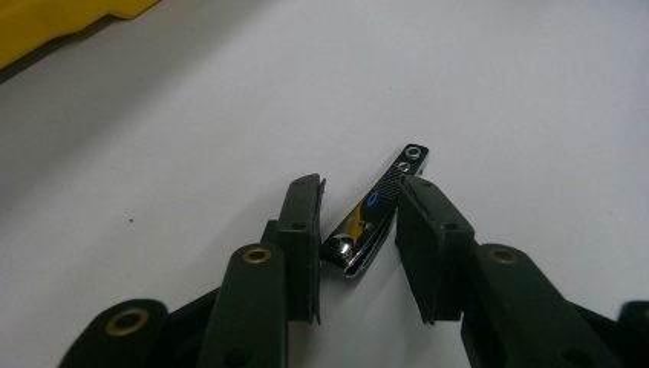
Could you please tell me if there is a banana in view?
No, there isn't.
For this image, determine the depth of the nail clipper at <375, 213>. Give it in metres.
0.094m
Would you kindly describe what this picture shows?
Two dark gripper fingers are positioned around a shiny metal nail clipper on a plain white surface, with part of something yellow in the top left corner.
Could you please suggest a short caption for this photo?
Gripper reaching for nail clipper
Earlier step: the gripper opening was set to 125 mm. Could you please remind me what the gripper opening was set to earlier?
The gripper opening was set to 125 mm.
